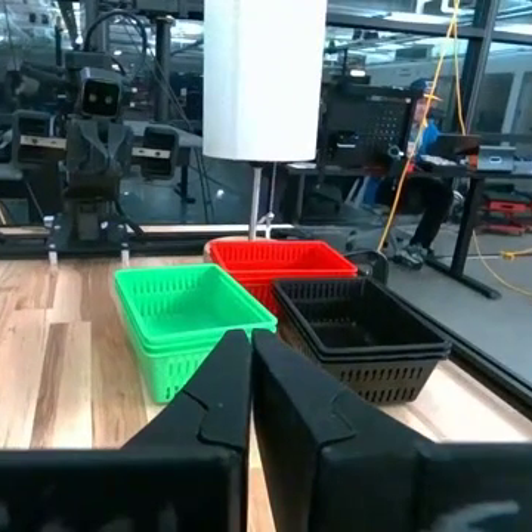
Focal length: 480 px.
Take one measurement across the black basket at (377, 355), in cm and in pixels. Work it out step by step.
Actual span ≈ 16.7 cm
Edge pixels: (290, 279), (425, 382)
Apparent span = √((425 − 290)² + (382 − 279)²) = 170 px
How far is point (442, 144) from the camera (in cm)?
288.7
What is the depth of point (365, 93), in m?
2.445
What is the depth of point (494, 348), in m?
2.381
